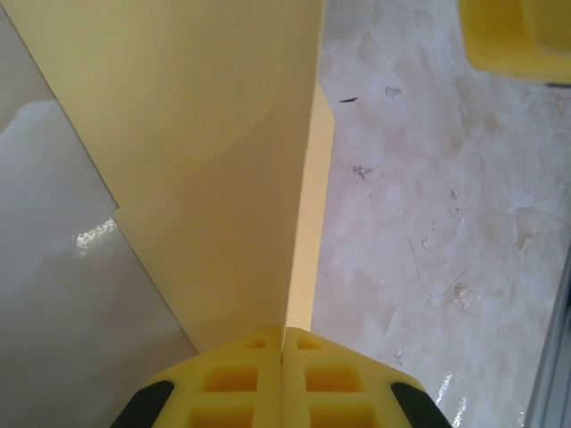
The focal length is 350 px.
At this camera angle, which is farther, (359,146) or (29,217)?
(359,146)

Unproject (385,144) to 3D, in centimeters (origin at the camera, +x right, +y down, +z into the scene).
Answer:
(5.1, -3.5, 16.8)

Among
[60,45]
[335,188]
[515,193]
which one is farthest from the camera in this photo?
[515,193]

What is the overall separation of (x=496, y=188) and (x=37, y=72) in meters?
0.258

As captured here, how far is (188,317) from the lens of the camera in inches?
3.89

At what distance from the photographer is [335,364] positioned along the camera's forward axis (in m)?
0.071

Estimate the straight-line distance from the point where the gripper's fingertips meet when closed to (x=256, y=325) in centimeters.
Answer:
1.9

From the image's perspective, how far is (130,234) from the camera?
93 mm

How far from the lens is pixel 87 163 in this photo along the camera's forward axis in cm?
8.9

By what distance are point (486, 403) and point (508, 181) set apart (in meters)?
0.152

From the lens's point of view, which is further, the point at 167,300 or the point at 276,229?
the point at 276,229

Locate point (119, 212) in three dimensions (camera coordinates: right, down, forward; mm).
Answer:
(-42, -1, 92)

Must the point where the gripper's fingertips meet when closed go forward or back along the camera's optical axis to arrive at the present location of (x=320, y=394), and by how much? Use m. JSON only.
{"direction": "back", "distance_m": 0.034}

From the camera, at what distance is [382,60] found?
17.5 cm

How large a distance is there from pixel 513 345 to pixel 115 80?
26.1 centimetres

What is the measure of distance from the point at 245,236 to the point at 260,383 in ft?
0.183

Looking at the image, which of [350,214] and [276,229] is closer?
[276,229]

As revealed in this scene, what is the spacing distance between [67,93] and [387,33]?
6.23 inches

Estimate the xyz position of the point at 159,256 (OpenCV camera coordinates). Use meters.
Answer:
(-0.033, 0.011, 0.096)

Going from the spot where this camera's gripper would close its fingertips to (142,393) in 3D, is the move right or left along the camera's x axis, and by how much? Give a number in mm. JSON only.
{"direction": "left", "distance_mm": 25}

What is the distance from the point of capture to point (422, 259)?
0.568 feet

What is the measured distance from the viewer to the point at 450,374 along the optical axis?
0.174 metres

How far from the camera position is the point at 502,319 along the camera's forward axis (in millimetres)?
218

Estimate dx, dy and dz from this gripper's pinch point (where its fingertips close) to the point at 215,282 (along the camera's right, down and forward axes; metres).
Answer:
(-0.020, -0.015, 0.011)

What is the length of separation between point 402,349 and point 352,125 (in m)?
0.102

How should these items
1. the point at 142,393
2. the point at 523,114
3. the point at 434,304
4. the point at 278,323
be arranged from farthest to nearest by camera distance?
the point at 523,114 → the point at 434,304 → the point at 278,323 → the point at 142,393

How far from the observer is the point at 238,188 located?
11.4 cm
